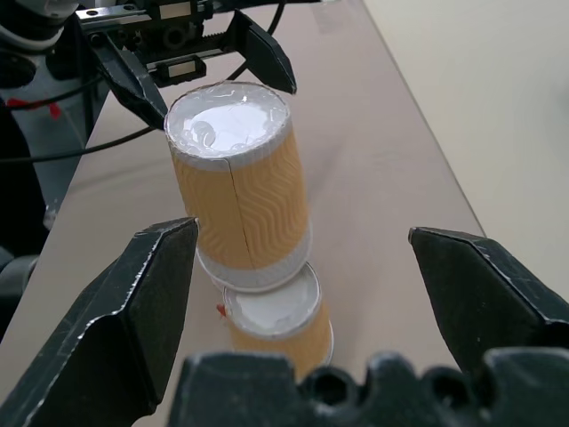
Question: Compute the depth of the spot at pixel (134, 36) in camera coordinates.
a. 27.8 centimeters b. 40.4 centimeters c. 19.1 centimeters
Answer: c.

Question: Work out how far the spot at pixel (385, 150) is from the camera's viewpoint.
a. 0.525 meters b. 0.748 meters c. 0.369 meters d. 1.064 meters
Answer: c.

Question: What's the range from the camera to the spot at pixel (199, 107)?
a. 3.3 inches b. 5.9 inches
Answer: b.

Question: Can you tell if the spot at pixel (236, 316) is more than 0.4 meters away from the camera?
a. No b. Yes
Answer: a.

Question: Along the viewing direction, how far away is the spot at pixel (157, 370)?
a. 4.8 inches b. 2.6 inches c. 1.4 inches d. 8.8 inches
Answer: b.

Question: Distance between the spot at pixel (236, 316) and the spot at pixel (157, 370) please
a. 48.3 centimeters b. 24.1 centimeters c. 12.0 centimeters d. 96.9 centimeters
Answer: c.

